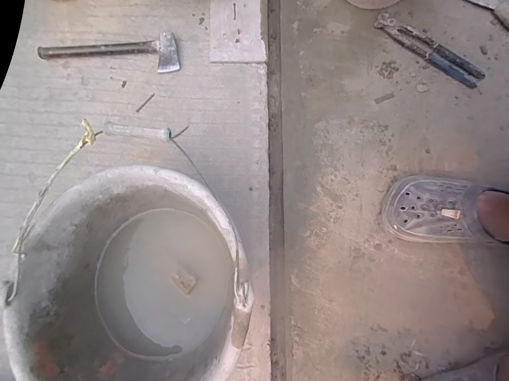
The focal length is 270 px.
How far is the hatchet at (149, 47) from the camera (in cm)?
56.3
